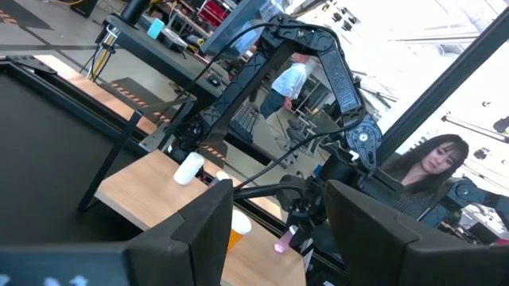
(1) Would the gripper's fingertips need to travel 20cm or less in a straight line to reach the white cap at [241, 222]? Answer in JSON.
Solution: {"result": false}
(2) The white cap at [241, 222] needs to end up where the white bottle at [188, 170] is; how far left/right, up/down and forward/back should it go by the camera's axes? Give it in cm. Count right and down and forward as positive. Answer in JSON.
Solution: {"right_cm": -10.7, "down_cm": -7.4, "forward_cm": 8.8}
